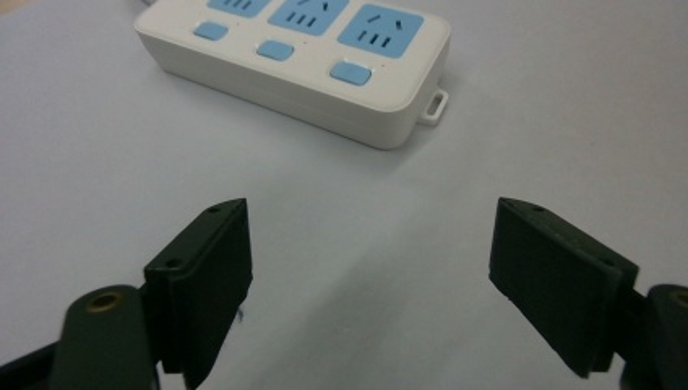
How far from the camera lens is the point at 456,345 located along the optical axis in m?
0.128

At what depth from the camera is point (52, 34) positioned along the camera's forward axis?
24.8cm

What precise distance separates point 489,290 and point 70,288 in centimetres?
17.6

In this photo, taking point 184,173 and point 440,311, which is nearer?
point 440,311

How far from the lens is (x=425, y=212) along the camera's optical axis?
0.512ft

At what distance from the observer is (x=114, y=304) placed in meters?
0.063

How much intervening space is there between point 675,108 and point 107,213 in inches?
11.23

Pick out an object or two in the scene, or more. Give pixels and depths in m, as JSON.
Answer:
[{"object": "power strip", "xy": [309, 56], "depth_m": 0.170}]

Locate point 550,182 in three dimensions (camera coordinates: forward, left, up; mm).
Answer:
(159, -95, 5)

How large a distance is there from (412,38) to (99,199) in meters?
0.174

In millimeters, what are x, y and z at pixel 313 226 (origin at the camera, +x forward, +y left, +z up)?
(157, 13, -14)

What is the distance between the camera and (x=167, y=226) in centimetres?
16.3

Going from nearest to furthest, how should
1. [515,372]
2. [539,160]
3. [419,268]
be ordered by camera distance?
[515,372] < [419,268] < [539,160]

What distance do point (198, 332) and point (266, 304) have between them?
7.4 centimetres

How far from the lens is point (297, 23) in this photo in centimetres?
18.3

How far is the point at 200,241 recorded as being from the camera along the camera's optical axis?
0.075m

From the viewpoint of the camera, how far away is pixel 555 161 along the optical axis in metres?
0.164

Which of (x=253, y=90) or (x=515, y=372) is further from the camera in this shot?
(x=253, y=90)
